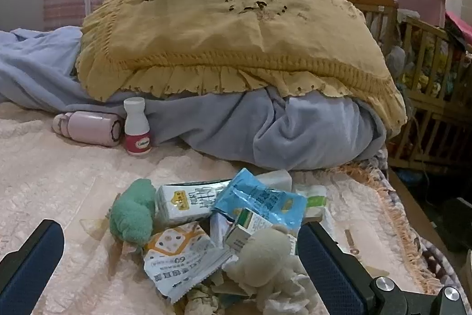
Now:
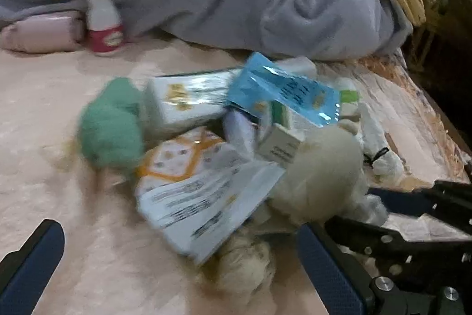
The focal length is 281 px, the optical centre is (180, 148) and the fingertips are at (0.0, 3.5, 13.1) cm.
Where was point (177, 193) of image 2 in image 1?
[169, 262]
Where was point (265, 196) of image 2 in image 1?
[217, 268]
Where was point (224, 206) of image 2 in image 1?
[193, 272]
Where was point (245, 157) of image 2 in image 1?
[214, 245]
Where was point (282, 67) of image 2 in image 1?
[262, 180]
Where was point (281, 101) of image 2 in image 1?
[251, 208]
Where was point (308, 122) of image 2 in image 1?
[266, 223]
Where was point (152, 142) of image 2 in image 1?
[158, 229]
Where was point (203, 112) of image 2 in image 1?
[196, 212]
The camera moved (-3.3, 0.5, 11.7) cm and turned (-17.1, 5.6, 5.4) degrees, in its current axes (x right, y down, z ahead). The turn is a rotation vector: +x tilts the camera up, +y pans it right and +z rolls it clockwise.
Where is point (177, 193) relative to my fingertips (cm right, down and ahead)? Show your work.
Match in image 1: (169, 262)
Lens distortion: small
Corrected for the turn = (169, 262) rotated by (17.1, -5.6, -5.4) degrees = (149, 175)
Parallax in x = 149 − 177 = -28 px
Pixels from centre = 149 − 180 = -31 px
Depth = (focal length × move right − pixels from centre × move ahead) / parallax = (281 × (-3.3) − (-31) × 11.7) / (-28) = (-927.3 − (-362.7)) / (-28) = -564.6 / (-28) = 20.2 cm
Right of the camera = (x − centre x) × depth / focal length = (177 − 180) × 20.2 / 281 = -0.2 cm
Down from the camera = (y − centre y) × depth / focal length = (193 − 148) × 20.2 / 281 = 3.2 cm
From the fingertips = (right, down, depth) − fingertips = (-0.2, 3.2, 20.2) − (0.0, 3.5, 13.1) = (-0.2, -0.3, 7.1) cm
Is that point where the fingertips would close? no
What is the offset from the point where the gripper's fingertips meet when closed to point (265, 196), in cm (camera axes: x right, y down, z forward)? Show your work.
Match in image 1: (217, 268)
Lens distortion: small
Corrected for the turn = (217, 268) rotated by (17.1, -5.6, -5.4) degrees = (194, 175)
Parallax in x = 194 − 265 = -71 px
Pixels from centre = 194 − 180 = 14 px
Depth = (focal length × move right − pixels from centre × move ahead) / parallax = (281 × (-3.3) − 14 × 11.7) / (-71) = (-927.3 − 163.8) / (-71) = -1091.1 / (-71) = 15.4 cm
Right of the camera ≈ 4.9 cm
Down from the camera ≈ 2.7 cm
From the fingertips = (right, down, depth) − fingertips = (4.9, 2.7, 15.4) − (0.0, 3.5, 13.1) = (4.9, -0.8, 2.3) cm
Is that point where the fingertips would close? no
